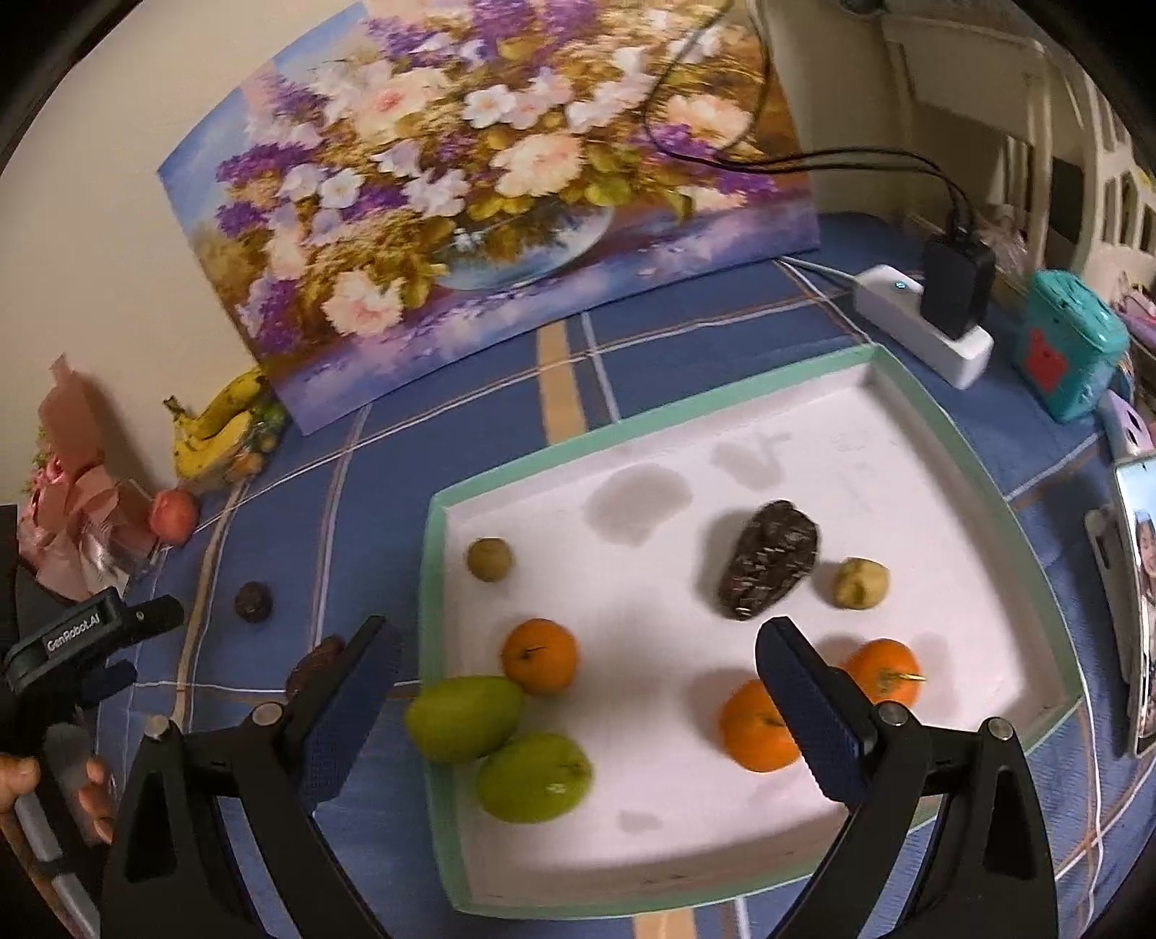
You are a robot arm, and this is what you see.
What's the actual width across the orange seen at (540, 654) (cm)? Digits only. 3.4
Camera-wise, the white shallow tray or the green fruit seen at (540, 777), which is closer? green fruit
In this picture, how far from the camera is the orange seen at (540, 654) (cm)? Digits only. 18.2
